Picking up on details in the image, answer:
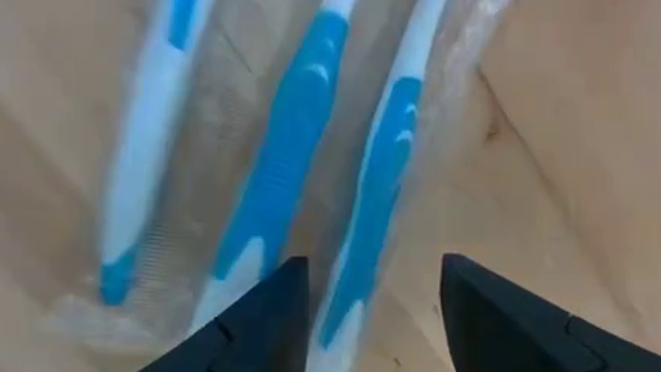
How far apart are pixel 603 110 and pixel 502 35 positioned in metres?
0.030

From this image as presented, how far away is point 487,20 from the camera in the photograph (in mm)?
110

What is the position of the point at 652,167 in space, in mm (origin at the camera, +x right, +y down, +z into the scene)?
(76, -4, 116)

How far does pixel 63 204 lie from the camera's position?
119mm

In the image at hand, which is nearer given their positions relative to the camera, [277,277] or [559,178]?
[277,277]

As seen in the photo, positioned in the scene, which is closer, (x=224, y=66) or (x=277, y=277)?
(x=277, y=277)

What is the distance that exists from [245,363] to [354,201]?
0.196ft

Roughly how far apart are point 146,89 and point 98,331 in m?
0.061

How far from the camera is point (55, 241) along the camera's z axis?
0.394 feet

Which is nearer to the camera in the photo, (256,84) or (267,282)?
(267,282)

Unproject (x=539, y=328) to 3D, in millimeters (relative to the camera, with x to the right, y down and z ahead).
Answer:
(30, 21, 71)

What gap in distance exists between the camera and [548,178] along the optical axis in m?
0.117

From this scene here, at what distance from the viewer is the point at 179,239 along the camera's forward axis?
11.9 cm

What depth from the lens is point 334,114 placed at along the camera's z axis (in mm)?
114

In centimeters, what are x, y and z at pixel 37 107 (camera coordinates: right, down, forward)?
(-6.7, -1.8, 11.5)

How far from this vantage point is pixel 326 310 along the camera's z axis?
119 millimetres

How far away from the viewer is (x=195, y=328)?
12.0cm

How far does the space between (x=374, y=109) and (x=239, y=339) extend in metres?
0.063

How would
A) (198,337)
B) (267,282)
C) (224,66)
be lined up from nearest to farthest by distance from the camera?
(198,337) < (267,282) < (224,66)

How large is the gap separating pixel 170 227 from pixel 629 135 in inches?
4.32

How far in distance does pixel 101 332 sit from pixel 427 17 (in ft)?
0.353

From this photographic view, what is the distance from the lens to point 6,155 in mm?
117

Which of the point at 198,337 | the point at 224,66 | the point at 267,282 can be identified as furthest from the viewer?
the point at 224,66
